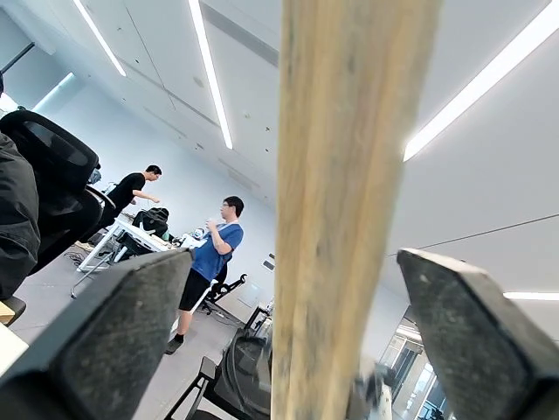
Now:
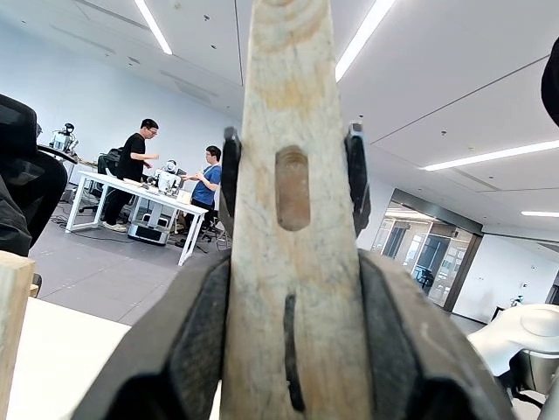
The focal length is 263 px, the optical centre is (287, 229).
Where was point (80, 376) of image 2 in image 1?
out of view
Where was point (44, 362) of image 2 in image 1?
out of view
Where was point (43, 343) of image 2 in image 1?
out of view
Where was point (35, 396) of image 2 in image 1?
out of view
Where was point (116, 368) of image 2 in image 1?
on the gripper
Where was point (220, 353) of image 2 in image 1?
on the gripper
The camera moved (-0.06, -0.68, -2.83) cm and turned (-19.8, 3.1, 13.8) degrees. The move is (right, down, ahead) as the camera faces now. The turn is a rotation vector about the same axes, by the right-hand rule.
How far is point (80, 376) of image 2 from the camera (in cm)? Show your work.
In image 1: out of view, so can't triangulate
Depth by eye ≈ 37.9 cm
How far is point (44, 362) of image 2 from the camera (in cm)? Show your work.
In image 1: out of view, so can't triangulate
Depth by eye ≈ 37.6 cm
